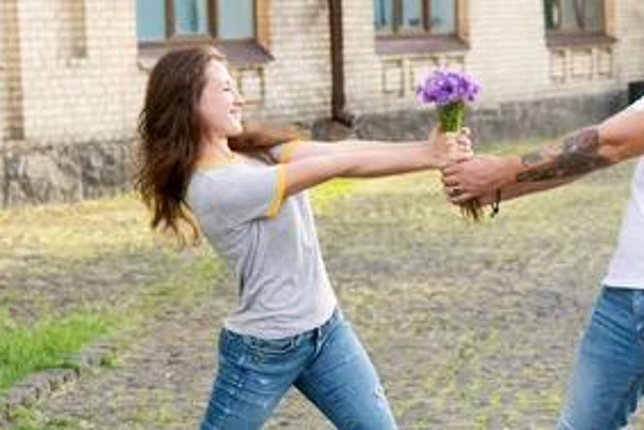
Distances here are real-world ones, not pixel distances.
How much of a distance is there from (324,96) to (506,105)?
3796 mm

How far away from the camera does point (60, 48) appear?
56.9 ft

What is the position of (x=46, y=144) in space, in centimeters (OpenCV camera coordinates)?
(-235, -60, 1691)

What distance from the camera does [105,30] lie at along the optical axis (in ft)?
57.7

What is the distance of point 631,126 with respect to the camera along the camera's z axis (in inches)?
179

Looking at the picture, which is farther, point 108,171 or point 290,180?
point 108,171

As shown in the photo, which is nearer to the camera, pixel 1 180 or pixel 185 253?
pixel 185 253

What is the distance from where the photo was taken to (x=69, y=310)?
420 inches

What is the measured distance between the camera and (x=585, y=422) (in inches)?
191

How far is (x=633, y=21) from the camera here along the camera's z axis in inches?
1045

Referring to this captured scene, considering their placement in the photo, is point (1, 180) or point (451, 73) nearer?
point (451, 73)

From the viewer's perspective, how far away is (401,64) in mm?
21852

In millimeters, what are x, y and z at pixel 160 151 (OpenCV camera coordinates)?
(-392, -155, 4807)

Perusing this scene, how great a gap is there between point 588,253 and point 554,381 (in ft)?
14.5

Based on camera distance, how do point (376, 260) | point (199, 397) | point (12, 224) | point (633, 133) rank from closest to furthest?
point (633, 133), point (199, 397), point (376, 260), point (12, 224)

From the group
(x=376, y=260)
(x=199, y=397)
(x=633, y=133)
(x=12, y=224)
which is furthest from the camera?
(x=12, y=224)

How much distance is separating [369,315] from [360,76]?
11.0 meters

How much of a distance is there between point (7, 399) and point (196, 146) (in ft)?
11.6

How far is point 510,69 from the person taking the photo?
24.0 metres

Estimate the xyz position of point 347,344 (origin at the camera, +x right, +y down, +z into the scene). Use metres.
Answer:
(0.06, 0.32, 4.94)

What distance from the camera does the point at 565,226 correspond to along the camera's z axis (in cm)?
1451

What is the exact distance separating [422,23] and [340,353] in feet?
59.5

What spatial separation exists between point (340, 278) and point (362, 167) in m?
7.18
